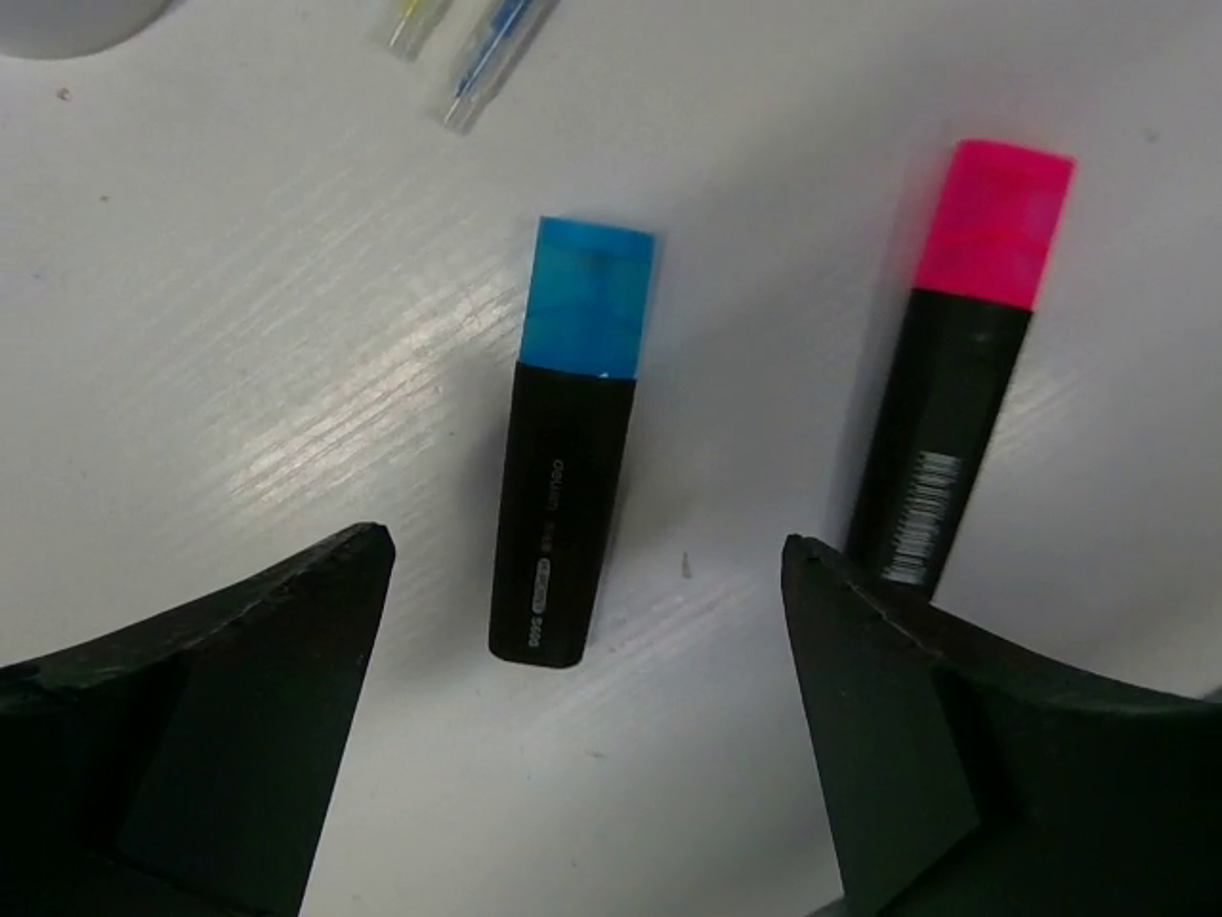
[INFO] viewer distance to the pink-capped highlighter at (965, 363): 165mm.
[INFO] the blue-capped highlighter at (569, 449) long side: 104mm.
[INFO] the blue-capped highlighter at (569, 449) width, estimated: 27mm.
